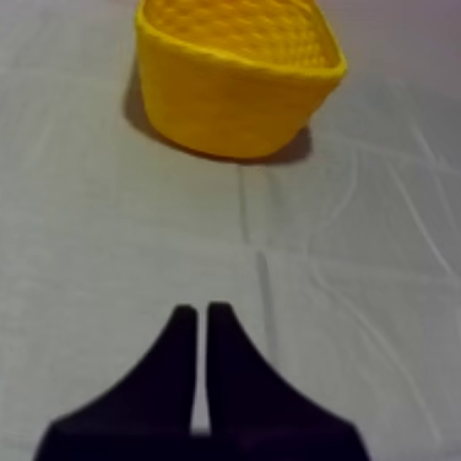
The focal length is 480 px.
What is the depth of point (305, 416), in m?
0.076
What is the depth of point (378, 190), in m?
0.447
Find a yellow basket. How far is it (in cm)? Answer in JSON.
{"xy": [243, 66], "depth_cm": 32.5}
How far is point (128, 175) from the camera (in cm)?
36.8
